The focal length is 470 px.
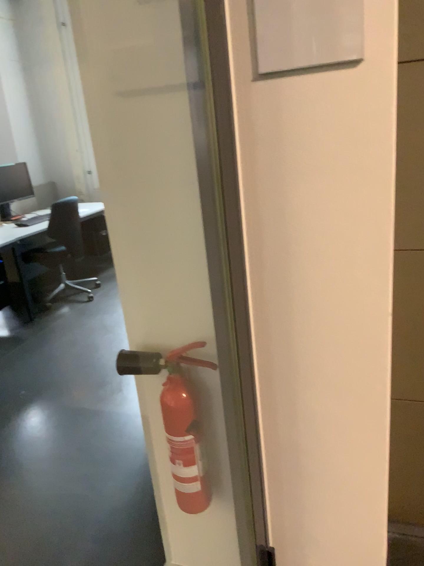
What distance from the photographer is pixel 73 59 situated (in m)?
2.06

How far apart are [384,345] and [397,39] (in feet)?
3.00

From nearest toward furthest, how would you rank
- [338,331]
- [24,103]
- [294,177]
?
[294,177] → [338,331] → [24,103]

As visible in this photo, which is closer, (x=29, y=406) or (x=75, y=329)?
(x=75, y=329)

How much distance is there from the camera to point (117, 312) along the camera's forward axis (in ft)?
7.96

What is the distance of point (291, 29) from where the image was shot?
0.95m

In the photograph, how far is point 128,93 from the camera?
1.12 meters

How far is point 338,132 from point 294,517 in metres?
1.07

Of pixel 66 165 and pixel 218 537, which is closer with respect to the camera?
pixel 218 537

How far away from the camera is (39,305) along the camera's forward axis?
2.56m

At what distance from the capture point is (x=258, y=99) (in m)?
1.02

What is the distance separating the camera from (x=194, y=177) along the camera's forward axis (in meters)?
1.12

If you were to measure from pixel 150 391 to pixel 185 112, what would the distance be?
78cm

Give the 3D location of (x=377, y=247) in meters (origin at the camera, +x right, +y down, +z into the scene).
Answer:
(0.37, -0.06, 1.04)

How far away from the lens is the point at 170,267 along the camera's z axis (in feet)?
4.02

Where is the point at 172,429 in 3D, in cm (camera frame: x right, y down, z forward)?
(-11, 42, 131)

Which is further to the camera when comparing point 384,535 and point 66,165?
point 66,165

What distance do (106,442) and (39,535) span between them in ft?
1.87

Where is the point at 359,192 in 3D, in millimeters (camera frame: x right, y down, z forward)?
(321, -182, 1017)

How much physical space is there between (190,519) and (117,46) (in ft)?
4.55

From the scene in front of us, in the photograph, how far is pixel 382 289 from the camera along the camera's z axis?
1.07 metres

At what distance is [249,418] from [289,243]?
1.67 feet

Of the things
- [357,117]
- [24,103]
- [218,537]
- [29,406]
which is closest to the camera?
[357,117]
